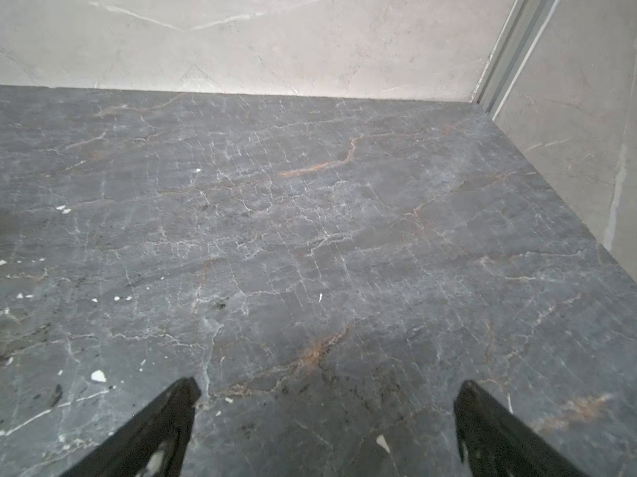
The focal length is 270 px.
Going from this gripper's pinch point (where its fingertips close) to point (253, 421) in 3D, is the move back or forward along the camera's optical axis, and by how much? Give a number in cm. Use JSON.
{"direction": "forward", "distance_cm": 5.0}

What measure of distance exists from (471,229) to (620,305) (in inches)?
4.56

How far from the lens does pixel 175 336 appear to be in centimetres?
17.0

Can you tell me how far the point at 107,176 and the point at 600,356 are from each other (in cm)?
41.0

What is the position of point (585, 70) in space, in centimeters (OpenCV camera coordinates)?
(29.6, -17.5, 28.1)

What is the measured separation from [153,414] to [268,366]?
0.09m

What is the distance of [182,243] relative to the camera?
0.21 m

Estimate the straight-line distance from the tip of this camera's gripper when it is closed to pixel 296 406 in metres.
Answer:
0.07

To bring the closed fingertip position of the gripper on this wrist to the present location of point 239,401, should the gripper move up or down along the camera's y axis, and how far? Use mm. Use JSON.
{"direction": "down", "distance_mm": 34}

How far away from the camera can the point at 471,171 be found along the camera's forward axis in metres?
0.29

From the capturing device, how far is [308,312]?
0.18 m

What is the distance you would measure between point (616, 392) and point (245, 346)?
0.23m

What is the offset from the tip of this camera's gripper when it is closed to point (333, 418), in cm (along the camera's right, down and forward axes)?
(0.5, 4.2, 5.2)

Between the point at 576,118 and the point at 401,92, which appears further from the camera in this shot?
the point at 401,92

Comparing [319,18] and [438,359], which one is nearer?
[438,359]

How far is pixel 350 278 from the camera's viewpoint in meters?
0.20

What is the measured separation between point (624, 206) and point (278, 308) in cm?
35.1

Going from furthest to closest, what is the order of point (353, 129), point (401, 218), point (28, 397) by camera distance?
point (353, 129), point (401, 218), point (28, 397)

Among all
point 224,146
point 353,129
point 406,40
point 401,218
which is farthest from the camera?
point 406,40

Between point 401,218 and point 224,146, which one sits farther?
point 224,146

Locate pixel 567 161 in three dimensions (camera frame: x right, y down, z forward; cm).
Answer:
(29.8, -8.7, 30.5)

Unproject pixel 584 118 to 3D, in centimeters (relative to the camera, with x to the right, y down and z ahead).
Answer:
(29.9, -12.7, 28.6)

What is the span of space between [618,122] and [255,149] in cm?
37.3

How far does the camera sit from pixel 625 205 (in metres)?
0.25

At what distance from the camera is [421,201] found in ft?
0.83

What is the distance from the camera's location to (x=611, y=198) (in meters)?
0.27

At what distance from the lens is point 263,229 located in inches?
8.83
